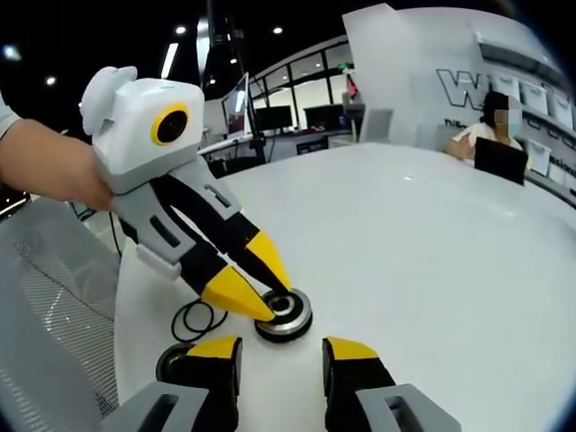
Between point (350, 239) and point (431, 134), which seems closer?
point (350, 239)

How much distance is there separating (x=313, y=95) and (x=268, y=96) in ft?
3.774

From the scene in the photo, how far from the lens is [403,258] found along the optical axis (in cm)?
19.5

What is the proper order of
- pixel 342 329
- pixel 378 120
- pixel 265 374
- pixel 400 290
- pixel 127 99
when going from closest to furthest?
pixel 127 99
pixel 265 374
pixel 342 329
pixel 400 290
pixel 378 120

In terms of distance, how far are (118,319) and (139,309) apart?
0.031m

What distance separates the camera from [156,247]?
107 mm

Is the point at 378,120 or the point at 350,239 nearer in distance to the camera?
the point at 350,239

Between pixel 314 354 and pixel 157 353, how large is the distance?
0.412 feet

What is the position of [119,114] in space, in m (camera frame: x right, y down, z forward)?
(-0.091, -0.059, 0.078)

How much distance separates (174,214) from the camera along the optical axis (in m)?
0.131

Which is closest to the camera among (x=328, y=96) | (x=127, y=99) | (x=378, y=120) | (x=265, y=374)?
(x=127, y=99)

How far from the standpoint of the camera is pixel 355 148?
86.4 cm

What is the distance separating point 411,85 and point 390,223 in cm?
233.6

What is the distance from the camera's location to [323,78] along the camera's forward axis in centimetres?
284.8

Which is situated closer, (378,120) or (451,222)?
(451,222)

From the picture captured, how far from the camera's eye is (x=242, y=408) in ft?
0.275

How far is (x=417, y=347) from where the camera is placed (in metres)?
0.104

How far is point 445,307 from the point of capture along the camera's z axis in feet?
0.417

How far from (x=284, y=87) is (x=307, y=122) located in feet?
3.998

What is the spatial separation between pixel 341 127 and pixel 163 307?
2469mm

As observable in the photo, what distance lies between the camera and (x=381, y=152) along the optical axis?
75.1 centimetres

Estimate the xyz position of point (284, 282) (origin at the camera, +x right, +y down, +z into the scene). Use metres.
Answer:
(-0.003, 0.048, 0.147)

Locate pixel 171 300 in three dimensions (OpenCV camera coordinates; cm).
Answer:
(-11.8, 8.3, 17.7)
